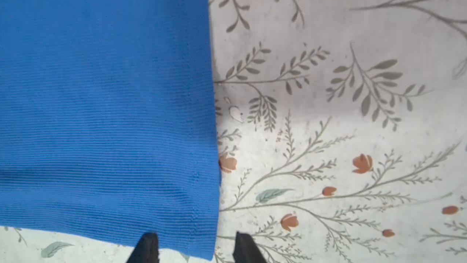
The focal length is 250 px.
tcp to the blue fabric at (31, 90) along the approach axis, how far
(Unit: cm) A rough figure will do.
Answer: 9 cm
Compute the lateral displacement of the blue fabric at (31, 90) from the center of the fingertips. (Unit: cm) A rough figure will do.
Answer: left: 10 cm
